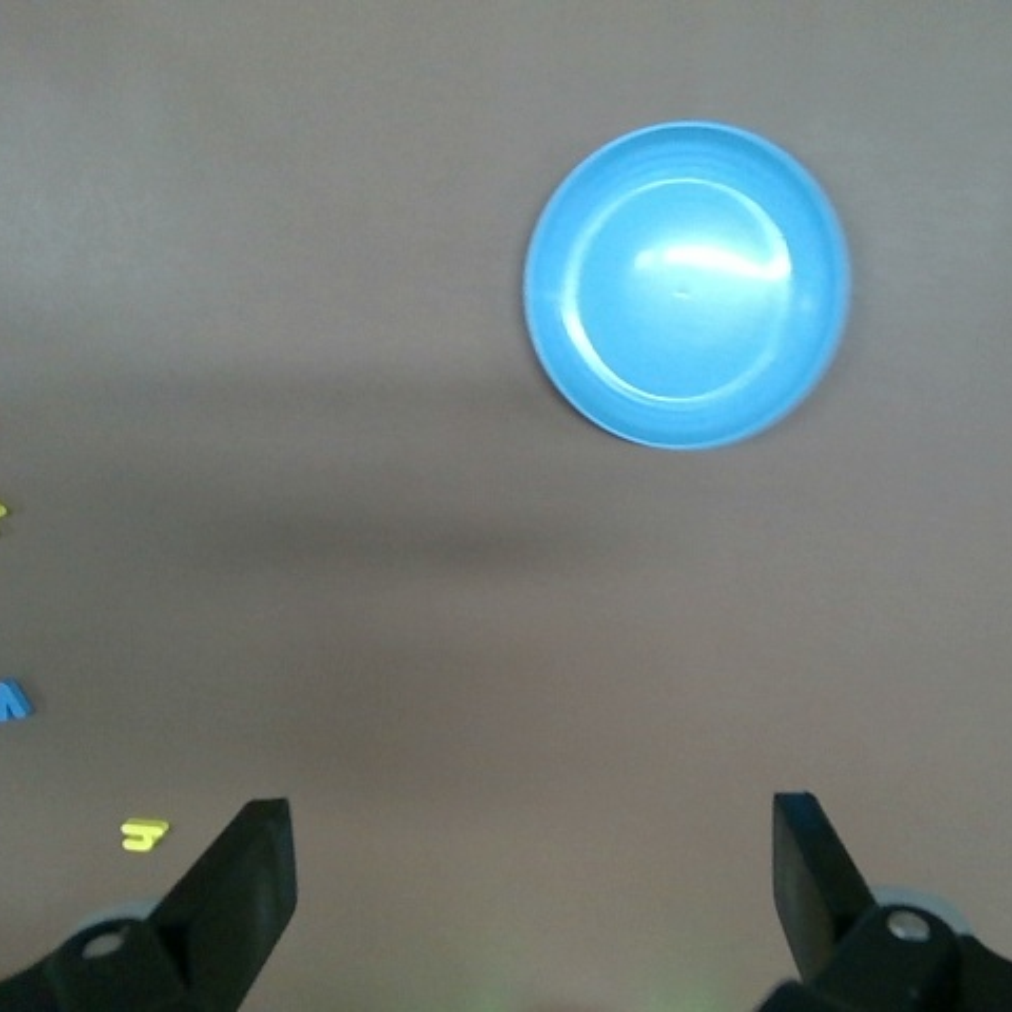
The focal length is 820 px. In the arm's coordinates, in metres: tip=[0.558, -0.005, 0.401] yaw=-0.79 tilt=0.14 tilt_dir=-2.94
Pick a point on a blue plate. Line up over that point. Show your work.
Blue plate: pixel (690, 273)
Going straight down, the gripper lands at: (613, 457)
Offset right in the picture ~ 0.050 m
Offset up in the picture ~ 0.120 m
Picture right, in the arm's axes = (cos(yaw), sin(yaw)) = (cos(-0.79), sin(-0.79)) = (0.704, -0.710)
Picture up, in the arm's axes = (-sin(yaw), cos(yaw)) = (0.710, 0.704)
Move = offset right * picture right + offset up * picture up = 0.050 * (0.704, -0.710) + 0.120 * (0.710, 0.704) = (0.120, 0.049) m
New position = tip + move = (0.558, -0.005) + (0.120, 0.049) = (0.678, 0.044) m
Distance to move = sqrt(0.120**2 + 0.049**2) = 0.130 m
Lined up before the move (within 0.02 m)? 0.130 >= 0.02, so no
